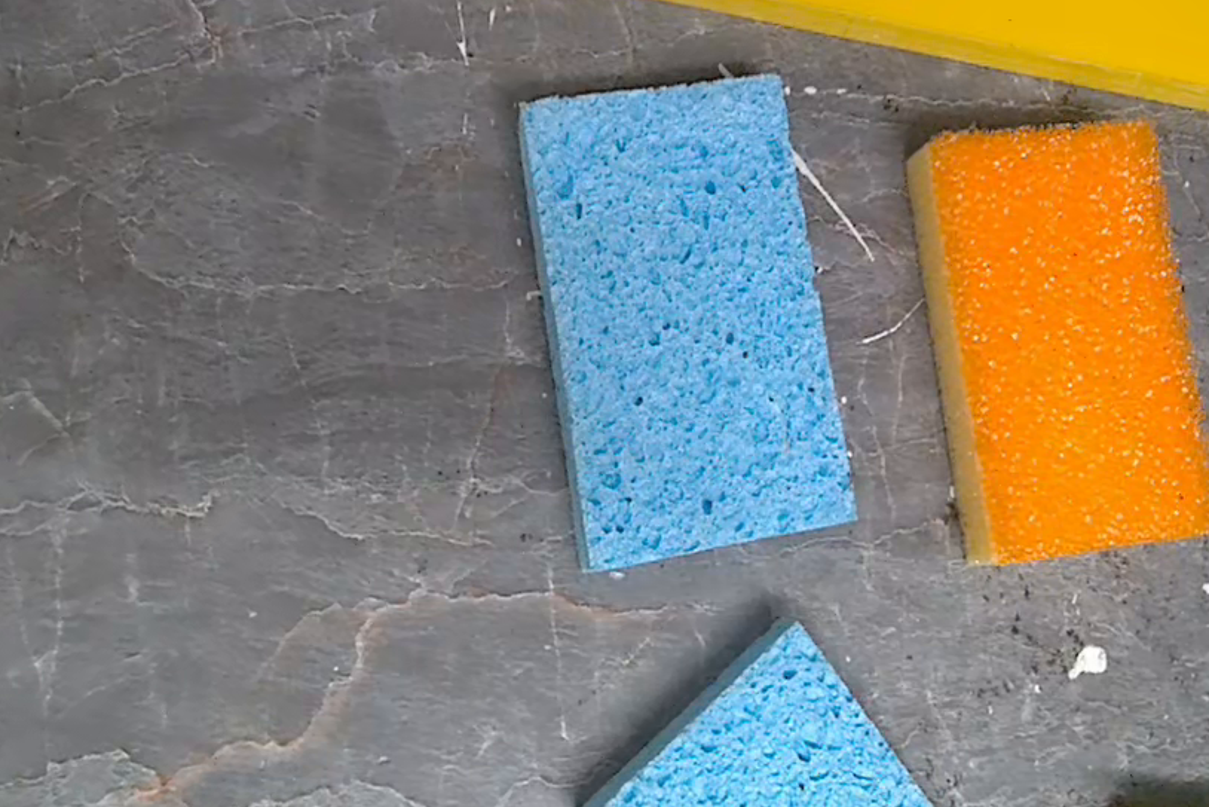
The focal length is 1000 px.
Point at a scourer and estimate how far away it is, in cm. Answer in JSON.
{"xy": [1038, 210], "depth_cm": 28.3}
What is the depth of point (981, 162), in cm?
28.2
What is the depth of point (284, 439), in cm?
26.5
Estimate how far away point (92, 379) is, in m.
0.259
